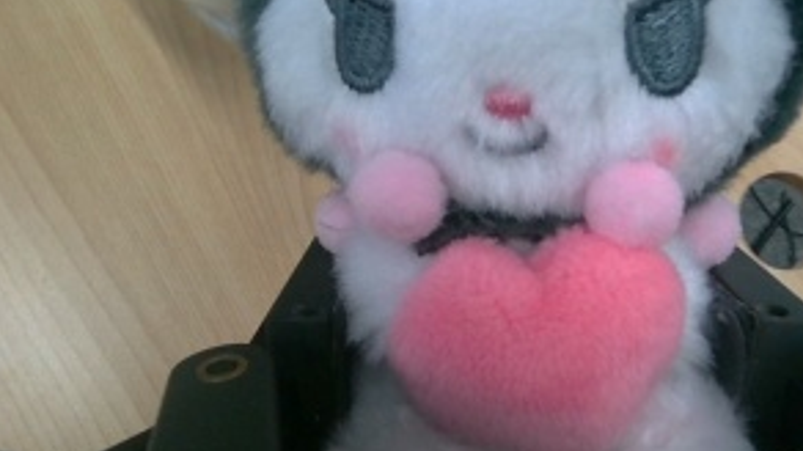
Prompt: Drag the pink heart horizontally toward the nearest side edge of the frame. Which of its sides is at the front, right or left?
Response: right

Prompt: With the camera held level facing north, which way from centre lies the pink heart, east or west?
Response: east

